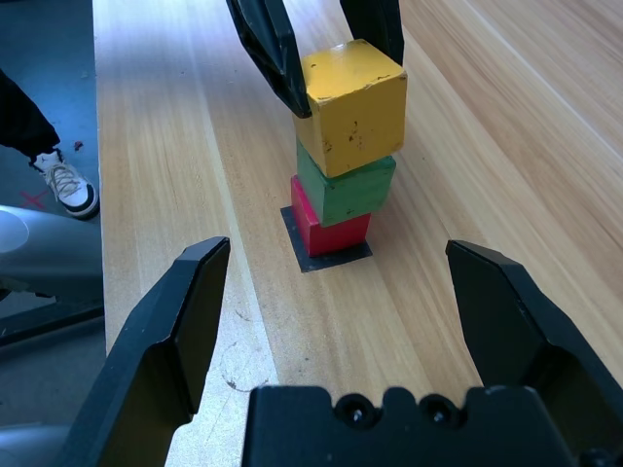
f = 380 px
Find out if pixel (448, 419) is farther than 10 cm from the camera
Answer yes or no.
no

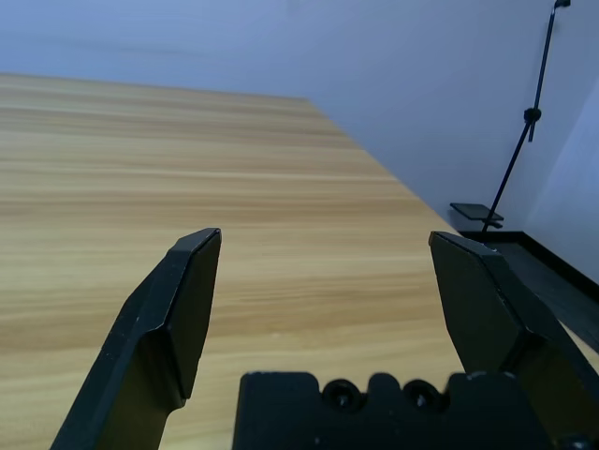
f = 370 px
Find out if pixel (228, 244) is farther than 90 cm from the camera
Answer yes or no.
no

